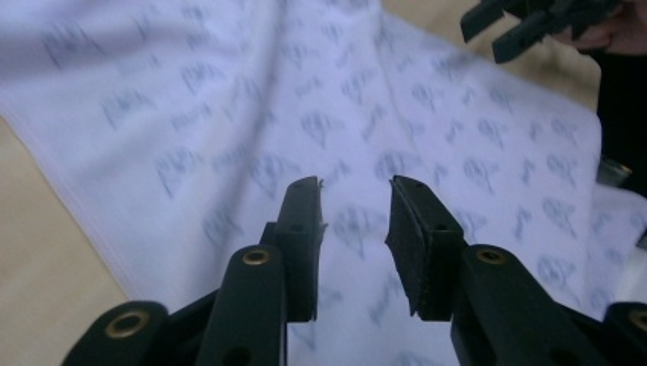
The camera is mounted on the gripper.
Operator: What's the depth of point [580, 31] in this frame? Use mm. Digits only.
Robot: 263
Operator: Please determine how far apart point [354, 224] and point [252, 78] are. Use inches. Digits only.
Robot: 5.2
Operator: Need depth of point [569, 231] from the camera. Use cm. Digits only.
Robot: 23.0
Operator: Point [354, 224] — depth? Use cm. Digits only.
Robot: 19.3
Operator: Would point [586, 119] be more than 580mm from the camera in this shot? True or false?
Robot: False
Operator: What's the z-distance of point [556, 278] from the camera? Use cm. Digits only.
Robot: 20.5
